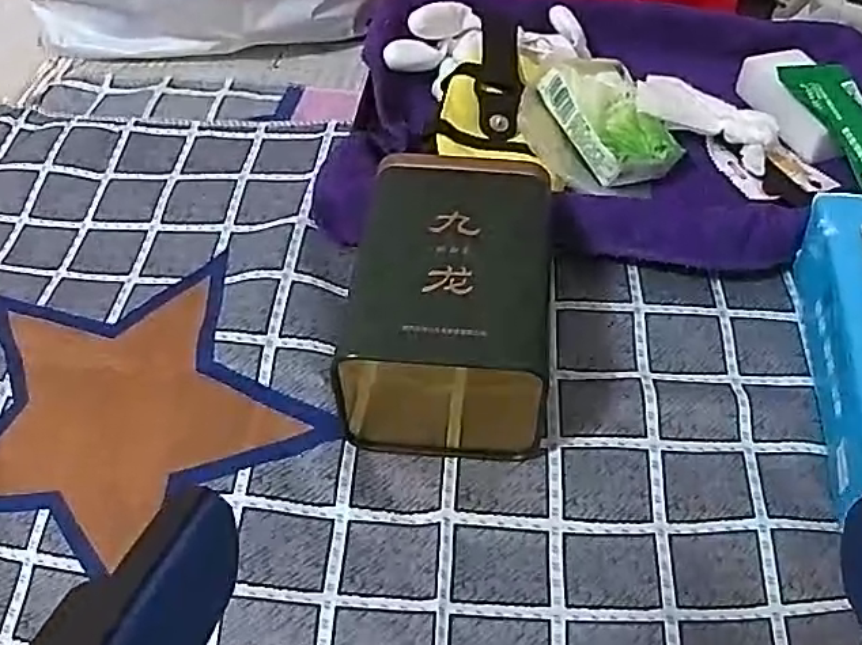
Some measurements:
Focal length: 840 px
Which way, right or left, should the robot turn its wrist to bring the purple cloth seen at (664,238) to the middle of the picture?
Right
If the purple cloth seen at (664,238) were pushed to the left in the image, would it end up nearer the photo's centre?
Yes
